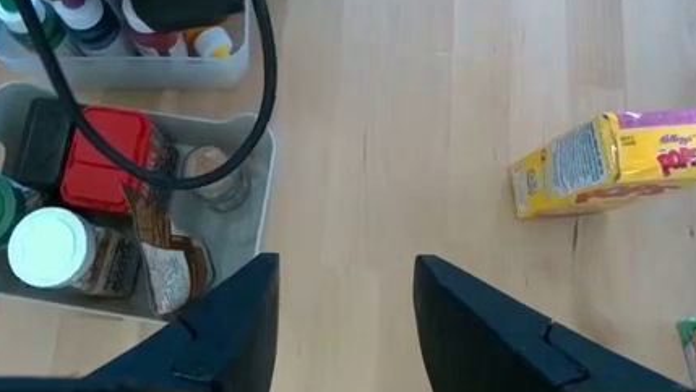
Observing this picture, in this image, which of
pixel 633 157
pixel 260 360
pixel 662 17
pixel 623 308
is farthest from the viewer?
pixel 662 17

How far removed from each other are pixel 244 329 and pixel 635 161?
11.19 inches

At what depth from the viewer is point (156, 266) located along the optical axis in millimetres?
287

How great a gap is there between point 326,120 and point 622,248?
0.245 metres

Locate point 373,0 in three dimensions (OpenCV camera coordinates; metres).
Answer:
(0.021, -0.166, 0.445)

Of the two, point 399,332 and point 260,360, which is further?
point 399,332

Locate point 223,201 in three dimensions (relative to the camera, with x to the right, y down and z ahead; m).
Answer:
(-0.088, 0.004, 0.363)

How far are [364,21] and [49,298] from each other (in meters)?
0.320

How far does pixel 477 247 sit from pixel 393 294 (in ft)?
0.242

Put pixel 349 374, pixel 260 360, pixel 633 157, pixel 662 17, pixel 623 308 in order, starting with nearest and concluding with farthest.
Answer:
pixel 260 360, pixel 633 157, pixel 349 374, pixel 623 308, pixel 662 17

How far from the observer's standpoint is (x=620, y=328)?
40.5 centimetres

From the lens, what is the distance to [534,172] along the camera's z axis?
1.248ft

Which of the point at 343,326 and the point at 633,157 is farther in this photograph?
the point at 343,326

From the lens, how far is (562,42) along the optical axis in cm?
45.1

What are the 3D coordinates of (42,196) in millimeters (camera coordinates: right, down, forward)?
(-193, 1, 313)

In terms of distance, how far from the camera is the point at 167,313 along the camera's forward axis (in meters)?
0.305

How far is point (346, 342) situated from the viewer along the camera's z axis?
1.266 feet

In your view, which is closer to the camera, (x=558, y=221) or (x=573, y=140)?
(x=573, y=140)

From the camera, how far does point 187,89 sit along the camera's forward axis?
414 mm

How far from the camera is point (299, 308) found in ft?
1.272

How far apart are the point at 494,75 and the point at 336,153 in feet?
0.477

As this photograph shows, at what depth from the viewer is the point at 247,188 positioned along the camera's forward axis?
0.378 m

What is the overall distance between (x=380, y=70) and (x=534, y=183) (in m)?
0.149
